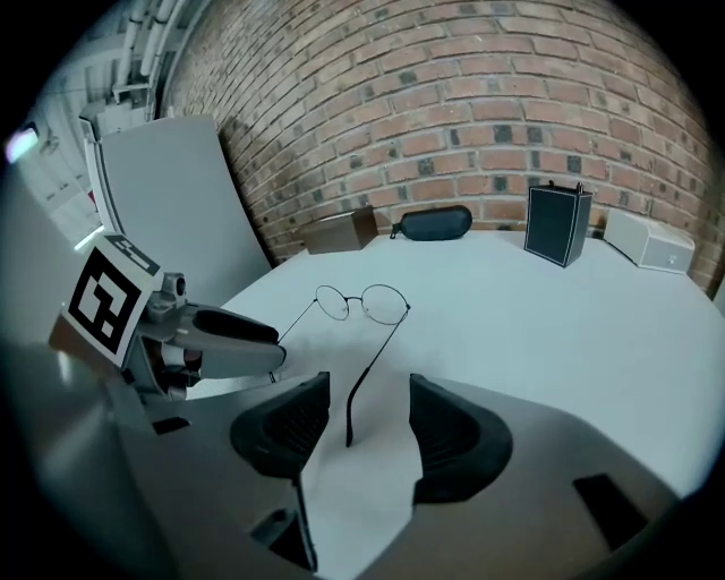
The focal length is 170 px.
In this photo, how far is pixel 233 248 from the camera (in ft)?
2.040

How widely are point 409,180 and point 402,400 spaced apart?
47.2 cm

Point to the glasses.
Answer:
[387, 304]

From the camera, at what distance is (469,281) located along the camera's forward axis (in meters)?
0.226

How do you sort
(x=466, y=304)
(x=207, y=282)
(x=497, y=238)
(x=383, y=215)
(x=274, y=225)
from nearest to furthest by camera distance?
(x=466, y=304) < (x=497, y=238) < (x=383, y=215) < (x=207, y=282) < (x=274, y=225)

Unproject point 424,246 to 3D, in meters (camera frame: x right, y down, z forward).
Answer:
(0.131, -0.100, 0.366)

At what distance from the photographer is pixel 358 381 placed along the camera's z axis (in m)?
0.150

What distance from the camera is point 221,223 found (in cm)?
55.9

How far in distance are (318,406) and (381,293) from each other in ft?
0.610

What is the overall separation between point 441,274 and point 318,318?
0.202 m

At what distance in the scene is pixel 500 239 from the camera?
31.0 cm

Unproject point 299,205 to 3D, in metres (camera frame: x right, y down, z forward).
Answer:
(-0.253, -0.326, 0.591)

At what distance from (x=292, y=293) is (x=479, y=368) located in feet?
1.107

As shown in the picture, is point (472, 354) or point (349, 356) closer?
point (472, 354)

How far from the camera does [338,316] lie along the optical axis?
240 mm

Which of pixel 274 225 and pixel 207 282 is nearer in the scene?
pixel 207 282

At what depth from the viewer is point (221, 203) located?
542 millimetres

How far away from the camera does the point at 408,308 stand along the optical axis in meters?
0.215
